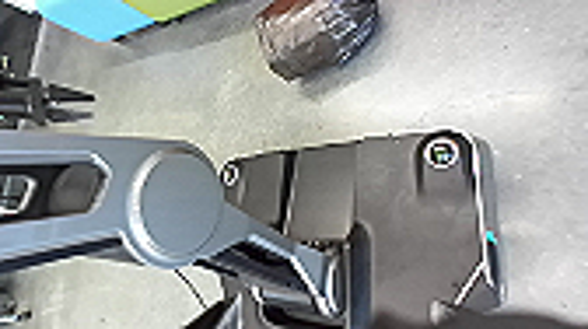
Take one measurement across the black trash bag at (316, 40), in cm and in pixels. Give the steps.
Real size ≈ 31.1 cm
Endpoints: (260, 40), (365, 40)
Apparent size = 365 - 260 = 105 px
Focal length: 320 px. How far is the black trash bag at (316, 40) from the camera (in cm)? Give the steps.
Distance from the camera = focal length × real size / apparent size = 320 × 31.1 / 105 = 94.8 cm
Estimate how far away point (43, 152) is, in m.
0.236
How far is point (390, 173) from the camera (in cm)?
62.7
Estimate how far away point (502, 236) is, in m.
0.731
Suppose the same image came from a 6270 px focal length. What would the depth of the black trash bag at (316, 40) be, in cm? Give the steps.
Distance from the camera = focal length × real size / apparent size = 6270 × 31.1 / 105 = 1857.1 cm
